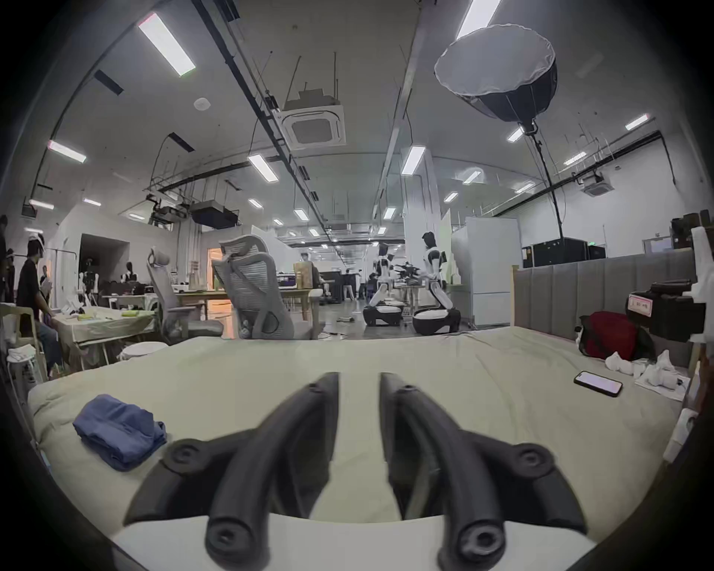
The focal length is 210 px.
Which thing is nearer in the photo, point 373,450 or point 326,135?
point 373,450

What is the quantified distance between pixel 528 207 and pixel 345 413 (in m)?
8.666

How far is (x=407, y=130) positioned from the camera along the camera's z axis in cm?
480.7

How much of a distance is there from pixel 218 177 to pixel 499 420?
28.169ft

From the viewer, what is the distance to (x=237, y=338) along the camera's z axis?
1.080 m

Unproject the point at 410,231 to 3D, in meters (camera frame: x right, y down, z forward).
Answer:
(1.552, -1.614, 5.982)

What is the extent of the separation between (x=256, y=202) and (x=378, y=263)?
6146mm

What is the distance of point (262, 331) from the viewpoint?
111.7 centimetres

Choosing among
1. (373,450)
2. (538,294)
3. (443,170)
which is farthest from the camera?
(443,170)

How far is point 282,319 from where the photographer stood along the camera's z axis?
114.5 centimetres

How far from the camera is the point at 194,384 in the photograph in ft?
1.547

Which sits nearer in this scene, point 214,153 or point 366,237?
point 214,153

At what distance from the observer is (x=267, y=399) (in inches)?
18.09

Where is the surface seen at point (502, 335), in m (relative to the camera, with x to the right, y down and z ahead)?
(0.744, 0.254, 0.906)

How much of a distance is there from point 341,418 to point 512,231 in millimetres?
3672

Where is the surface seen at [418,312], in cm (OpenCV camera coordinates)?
(91.4, 40.3, 309.8)

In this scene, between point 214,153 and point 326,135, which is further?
point 214,153

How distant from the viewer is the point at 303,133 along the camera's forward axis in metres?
2.774

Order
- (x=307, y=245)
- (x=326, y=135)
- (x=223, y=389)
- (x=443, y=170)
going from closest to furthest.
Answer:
(x=223, y=389)
(x=326, y=135)
(x=443, y=170)
(x=307, y=245)

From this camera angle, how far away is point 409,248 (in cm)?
598.2

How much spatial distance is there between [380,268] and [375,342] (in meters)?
2.844

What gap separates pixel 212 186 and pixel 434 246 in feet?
24.456

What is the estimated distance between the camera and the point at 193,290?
6.039 ft
